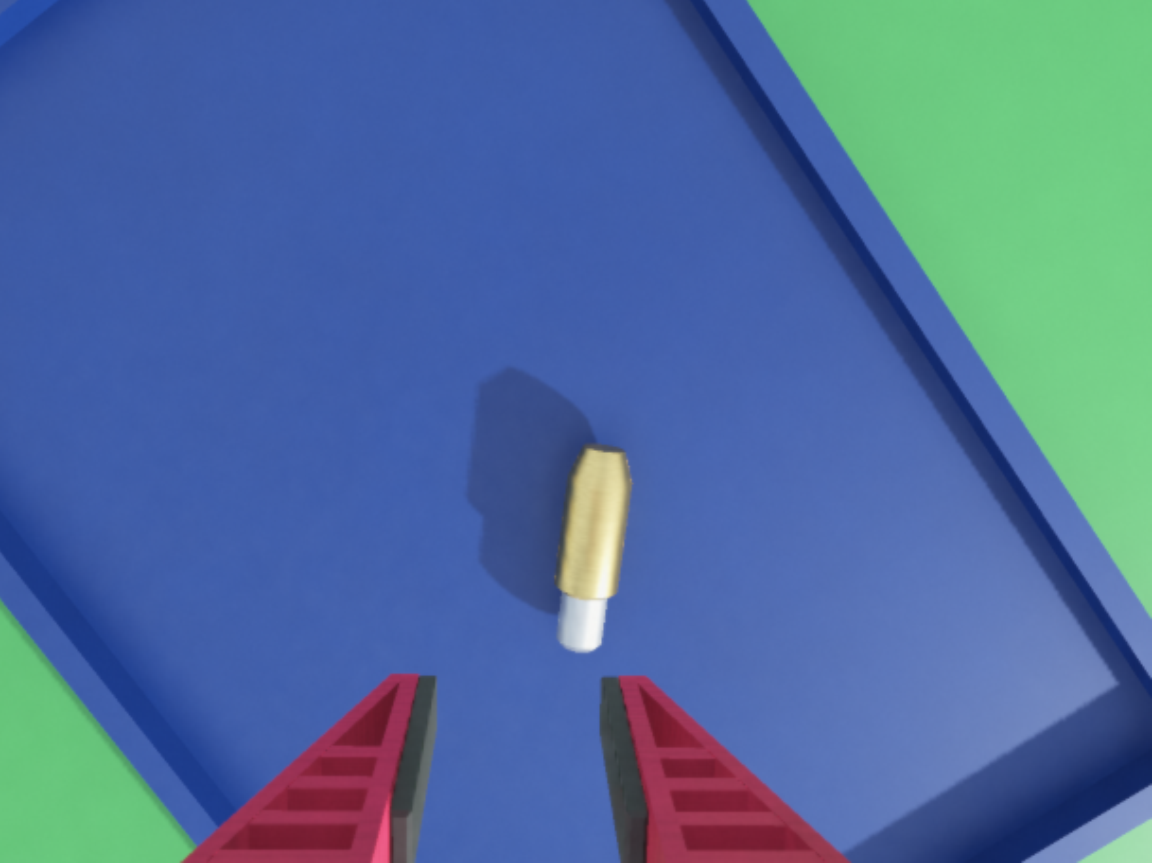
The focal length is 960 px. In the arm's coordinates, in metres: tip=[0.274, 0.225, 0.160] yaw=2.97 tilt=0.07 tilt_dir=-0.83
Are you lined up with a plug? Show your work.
Plug: pixel (591, 544)
Going straight down, the gripper lands at: (541, 530)
Error right in the picture ≈ 0.011 m
Error up in the picture ≈ 0.001 m
Picture right, in the arm's axes = (cos(yaw), sin(yaw)) = (cos(2.97), sin(2.97)) = (-0.985, 0.171)
Picture up, in the arm's axes = (-sin(yaw), cos(yaw)) = (-0.171, -0.985)
Move = error right × picture right + error up × picture up = 0.011 × (-0.985, 0.171) + 0.001 × (-0.171, -0.985) = (-0.011, 0.001) m
Goal = tip + move = (0.274, 0.225) + (-0.011, 0.001) = (0.263, 0.226) m
Distance to move = √((-0.011)² + 0.001²) = 0.011 m
Lined up (within 0.02 m)? 0.011 < 0.02, so yes
